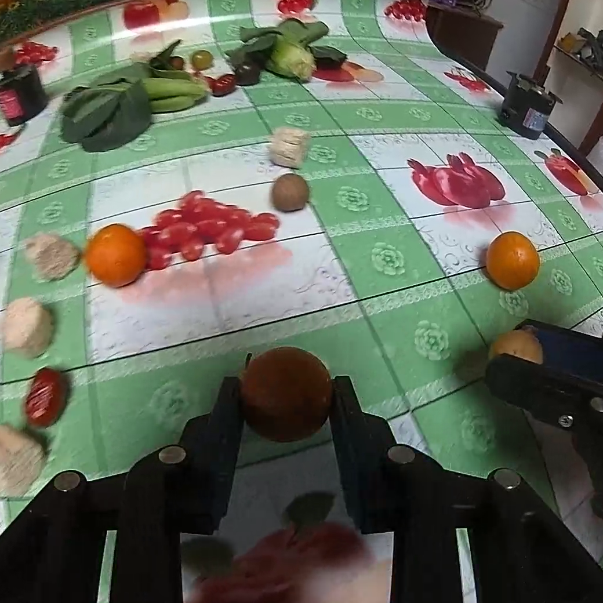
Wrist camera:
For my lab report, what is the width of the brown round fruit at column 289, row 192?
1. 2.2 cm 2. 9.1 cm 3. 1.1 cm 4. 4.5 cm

1

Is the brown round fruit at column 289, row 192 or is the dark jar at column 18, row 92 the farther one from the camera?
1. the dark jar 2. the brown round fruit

1

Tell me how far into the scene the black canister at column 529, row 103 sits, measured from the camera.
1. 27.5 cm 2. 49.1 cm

1

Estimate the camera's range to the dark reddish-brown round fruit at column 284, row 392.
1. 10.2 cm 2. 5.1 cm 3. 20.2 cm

1

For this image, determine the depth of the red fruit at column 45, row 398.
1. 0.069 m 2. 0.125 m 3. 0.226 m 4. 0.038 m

2

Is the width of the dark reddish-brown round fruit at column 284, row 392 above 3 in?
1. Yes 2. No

2

